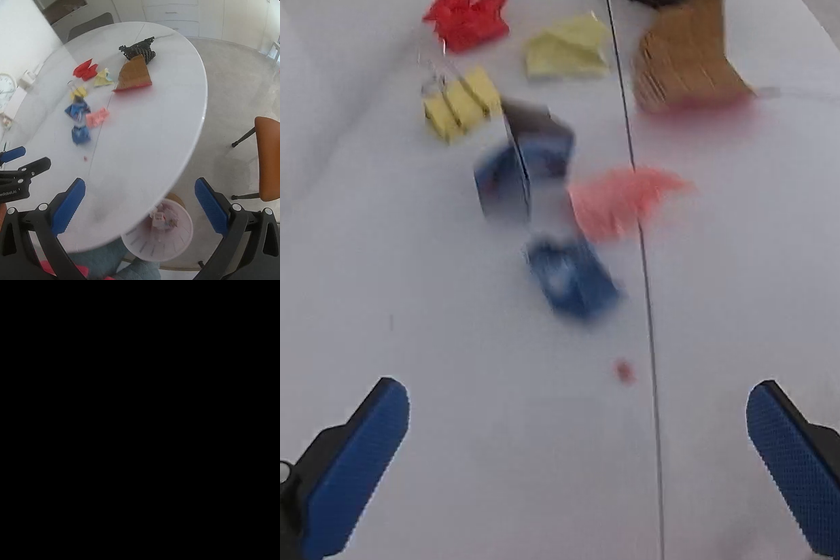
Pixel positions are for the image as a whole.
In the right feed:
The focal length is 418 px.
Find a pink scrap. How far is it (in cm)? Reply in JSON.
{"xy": [617, 201], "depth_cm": 25.1}
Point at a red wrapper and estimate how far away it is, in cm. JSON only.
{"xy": [468, 13], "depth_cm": 27.7}
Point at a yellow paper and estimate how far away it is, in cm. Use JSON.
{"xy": [567, 48], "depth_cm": 28.8}
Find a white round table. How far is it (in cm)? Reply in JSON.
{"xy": [312, 252], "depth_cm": 24.7}
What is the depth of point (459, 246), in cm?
24.9
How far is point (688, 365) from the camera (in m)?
0.228
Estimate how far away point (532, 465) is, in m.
0.209
